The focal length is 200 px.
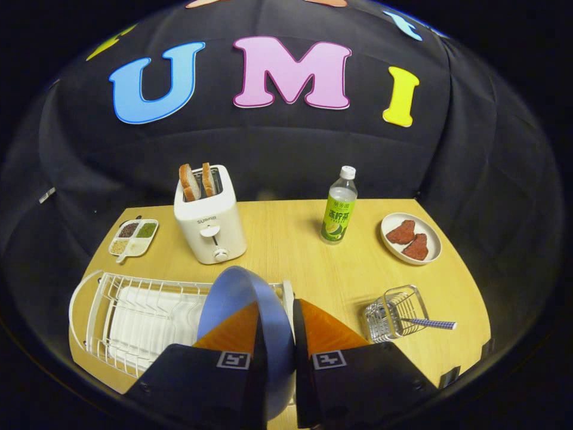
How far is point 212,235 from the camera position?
32.9 centimetres

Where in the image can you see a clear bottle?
(339, 206)

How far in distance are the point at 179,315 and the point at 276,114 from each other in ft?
1.999

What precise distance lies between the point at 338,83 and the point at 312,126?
191 millimetres

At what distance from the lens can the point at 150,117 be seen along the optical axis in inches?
15.29

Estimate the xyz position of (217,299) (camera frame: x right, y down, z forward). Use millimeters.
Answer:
(-83, 116, 205)

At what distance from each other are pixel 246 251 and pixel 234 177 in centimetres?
28.8

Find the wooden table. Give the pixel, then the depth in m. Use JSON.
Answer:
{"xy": [284, 238], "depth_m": 0.487}

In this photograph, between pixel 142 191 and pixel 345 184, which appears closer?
pixel 345 184

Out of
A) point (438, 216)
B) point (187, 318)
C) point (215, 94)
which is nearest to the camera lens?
point (187, 318)

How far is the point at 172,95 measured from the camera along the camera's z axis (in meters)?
0.367

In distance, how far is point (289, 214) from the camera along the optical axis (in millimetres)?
563

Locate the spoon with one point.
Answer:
(430,323)

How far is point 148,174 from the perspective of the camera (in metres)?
0.517

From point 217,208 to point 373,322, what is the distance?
1.195ft

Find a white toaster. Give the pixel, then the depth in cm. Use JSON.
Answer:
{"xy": [209, 224], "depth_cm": 33.4}

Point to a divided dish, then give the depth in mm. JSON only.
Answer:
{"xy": [133, 237], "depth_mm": 433}

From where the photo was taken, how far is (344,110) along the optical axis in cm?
50.6

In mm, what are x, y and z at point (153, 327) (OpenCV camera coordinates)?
(-260, 249, 251)

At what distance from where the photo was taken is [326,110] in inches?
19.71

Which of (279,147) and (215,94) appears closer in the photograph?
(215,94)

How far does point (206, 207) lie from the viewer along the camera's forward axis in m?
0.329

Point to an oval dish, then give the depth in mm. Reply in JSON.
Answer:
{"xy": [410, 237], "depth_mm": 464}
